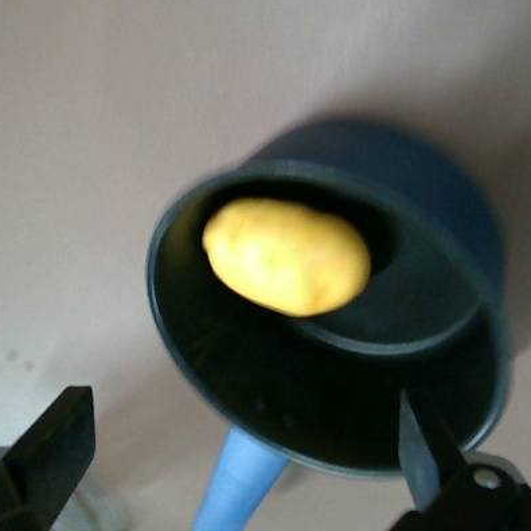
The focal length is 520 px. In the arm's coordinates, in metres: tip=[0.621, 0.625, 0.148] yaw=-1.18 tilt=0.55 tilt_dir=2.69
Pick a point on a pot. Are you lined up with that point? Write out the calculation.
Pot: at (457, 222)
Going straight down, the gripper lands at: (339, 264)
Offset right in the picture ≈ 0.046 m
Offset up in the picture ≈ 0.031 m
Picture right, in the arm's axes = (cos(yaw), sin(yaw)) = (cos(-1.18), sin(-1.18)) = (0.381, -0.925)
Picture up, in the arm's axes = (-sin(yaw), cos(yaw)) = (0.925, 0.381)
Move = offset right × picture right + offset up × picture up = 0.046 × (0.381, -0.925) + 0.031 × (0.925, 0.381) = (0.046, -0.031) m
New position = tip + move = (0.621, 0.625) + (0.046, -0.031) = (0.667, 0.594) m
Distance to move = √(0.046² + (-0.031)²) = 0.055 m
Lined up (within 0.02 m)? 0.055 ≥ 0.02, so no
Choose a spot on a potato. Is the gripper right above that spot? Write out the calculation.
Potato: at (285, 257)
Going straight down, the gripper lands at: (339, 264)
Offset right in the picture ≈ -0.022 m
Offset up in the picture ≈ 0.004 m
Picture right, in the arm's axes = (cos(yaw), sin(yaw)) = (cos(-1.18), sin(-1.18)) = (0.381, -0.925)
Picture up, in the arm's axes = (-sin(yaw), cos(yaw)) = (0.925, 0.381)
Move = offset right × picture right + offset up × picture up = -0.022 × (0.381, -0.925) + 0.004 × (0.925, 0.381) = (-0.005, 0.022) m
New position = tip + move = (0.621, 0.625) + (-0.005, 0.022) = (0.616, 0.647) m
Distance to move = √((-0.005)² + 0.022²) = 0.023 m
Lined up (within 0.02 m)? 0.023 ≥ 0.02, so no
